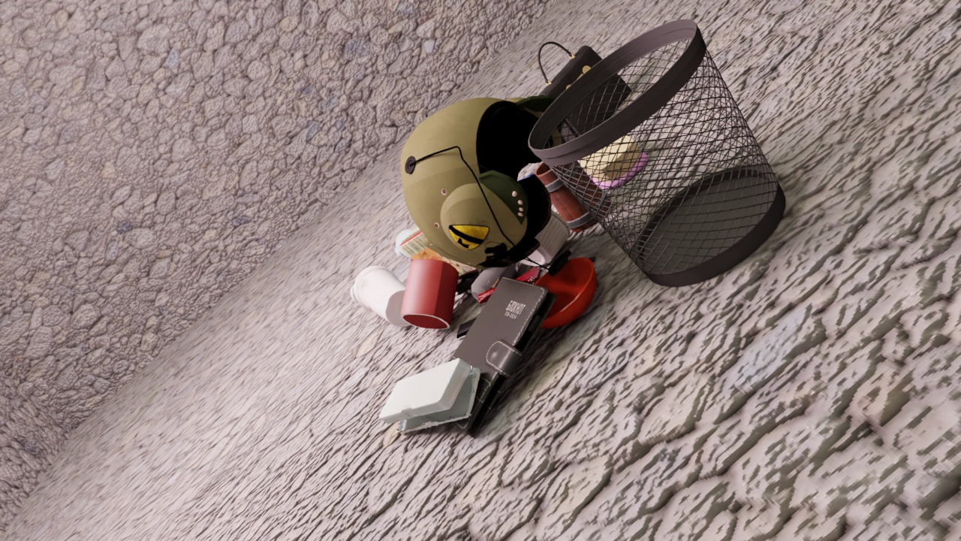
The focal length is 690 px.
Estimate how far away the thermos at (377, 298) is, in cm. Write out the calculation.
Opposite edges: (351, 287), (410, 324)
Real size across the line of sight ≈ 13.7 cm
Apparent size = √((410 − 351)² + (324 − 287)²) = 70 px
Depth = focal length × real size / apparent size = 690 × 13.7 / 70 = 135.0 cm
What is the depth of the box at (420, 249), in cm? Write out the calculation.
Opposite edges: (398, 233), (460, 275)
Real size across the line of sight ≈ 13.0 cm
Apparent size = √((460 − 398)² + (275 − 233)²) = 75 px
Depth = focal length × real size / apparent size = 690 × 13.0 / 75 = 119.6 cm
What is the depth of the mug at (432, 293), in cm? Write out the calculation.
Opposite edges: (435, 259), (423, 328)
Real size across the line of sight ≈ 11.8 cm
Apparent size = √((435 − 423)² + (328 − 259)²) = 70 px
Depth = focal length × real size / apparent size = 690 × 11.8 / 70 = 116.3 cm
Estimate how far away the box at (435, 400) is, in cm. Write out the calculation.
Opposite edges: (380, 411), (478, 384)
Real size across the line of sight ≈ 13.6 cm
Apparent size = √((478 − 380)² + (411 − 384)²) = 102 px
Depth = focal length × real size / apparent size = 690 × 13.6 / 102 = 92.0 cm
